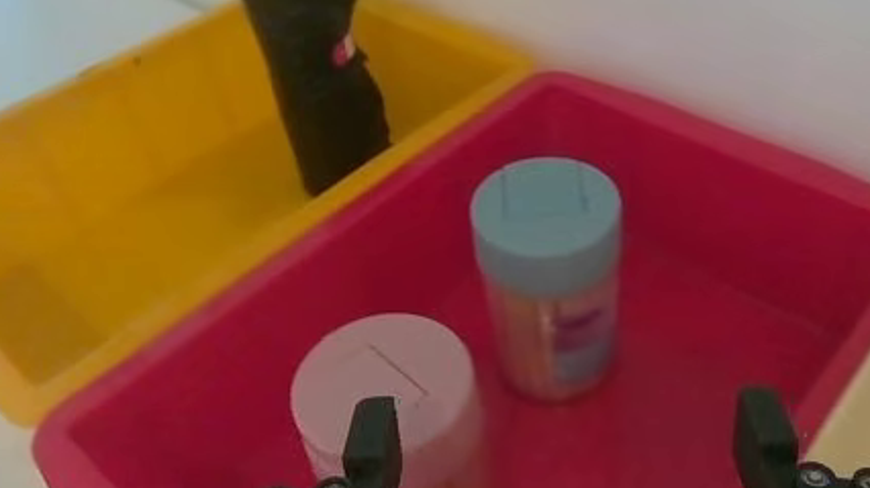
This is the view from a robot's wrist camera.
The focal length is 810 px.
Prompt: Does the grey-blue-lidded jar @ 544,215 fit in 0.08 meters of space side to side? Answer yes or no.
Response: Yes.

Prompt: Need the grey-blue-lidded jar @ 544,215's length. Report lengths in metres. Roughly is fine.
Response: 0.09

